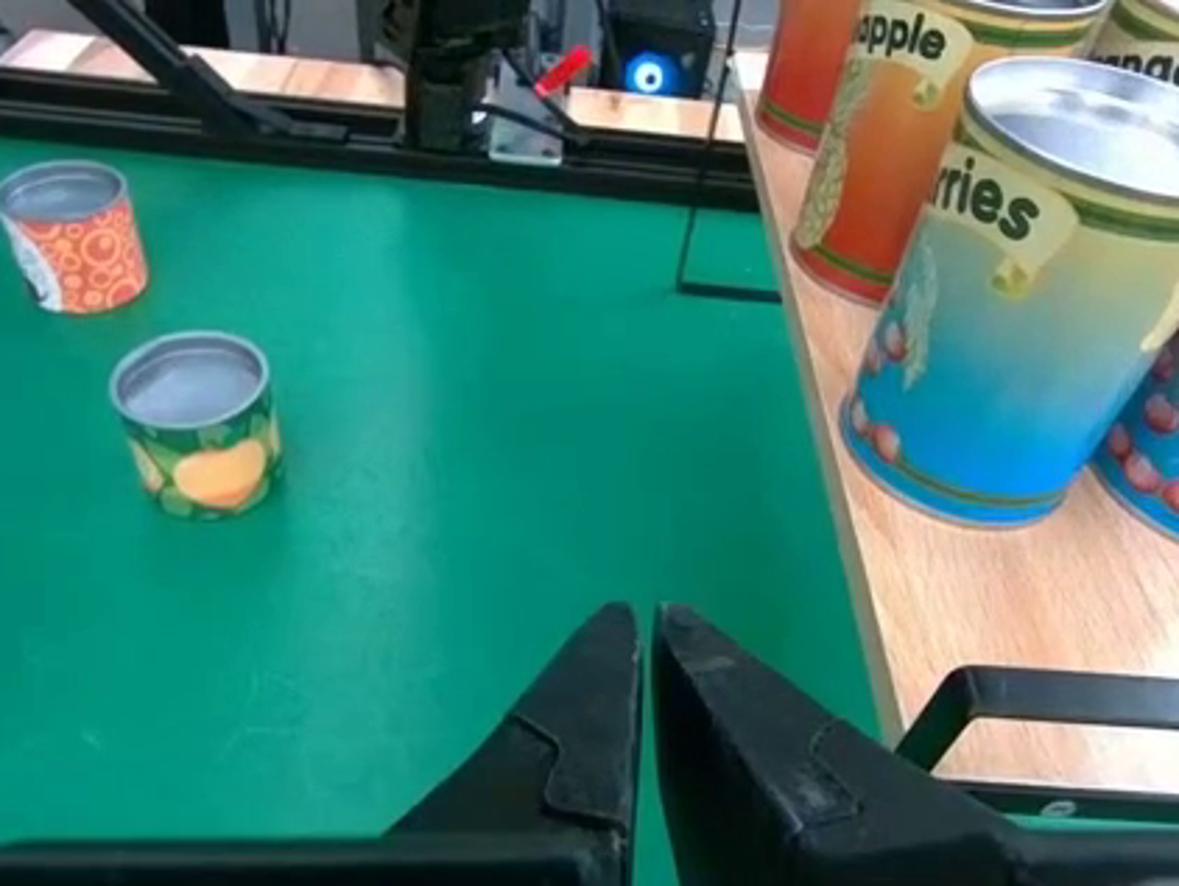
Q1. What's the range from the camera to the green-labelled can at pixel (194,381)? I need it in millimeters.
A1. roughly 394 mm

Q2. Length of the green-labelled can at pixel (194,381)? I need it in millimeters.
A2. roughly 83 mm

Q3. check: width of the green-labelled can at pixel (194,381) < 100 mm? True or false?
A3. true

